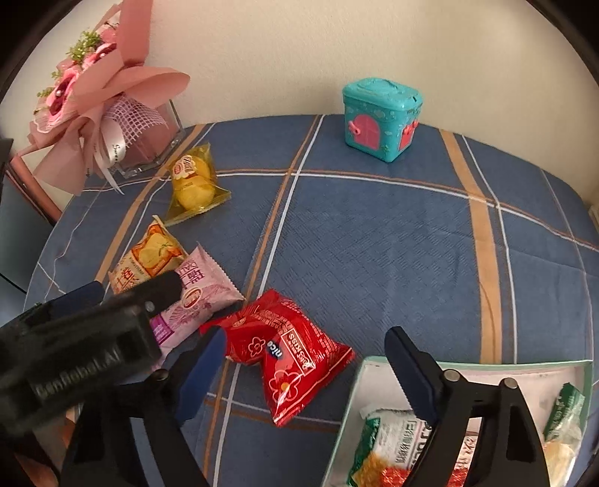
Verify: the spot at (229,445) has smaller depth from the camera than the spot at (322,224). Reply YES or NO.

YES

how much farther is the spot at (473,152) compared to the spot at (217,380)
I need it in m.

Roughly 0.095 metres

Estimate the camera's range to the spot at (119,214). I need it in m.

Roughly 0.264 metres

Depth of the spot at (239,151) from the viewer (m)?

Roughly 0.281 metres

